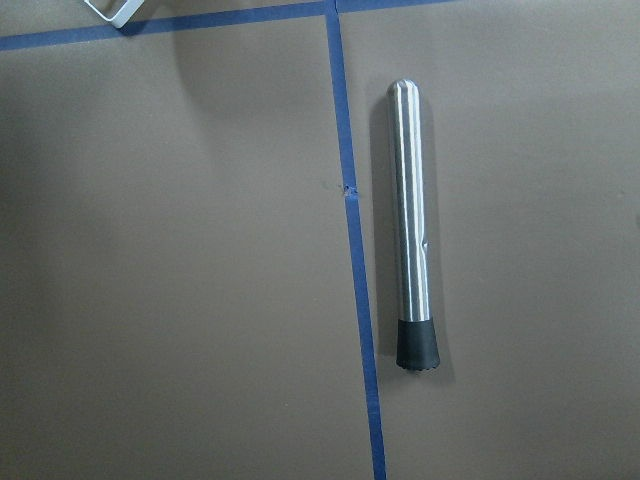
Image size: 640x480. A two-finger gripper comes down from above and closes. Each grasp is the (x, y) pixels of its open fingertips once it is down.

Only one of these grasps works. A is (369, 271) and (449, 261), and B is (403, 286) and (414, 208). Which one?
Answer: A

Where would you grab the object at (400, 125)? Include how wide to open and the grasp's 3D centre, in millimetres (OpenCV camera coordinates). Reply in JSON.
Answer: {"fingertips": [[378, 226], [437, 223]], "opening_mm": 44, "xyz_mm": [66, -13, 347]}

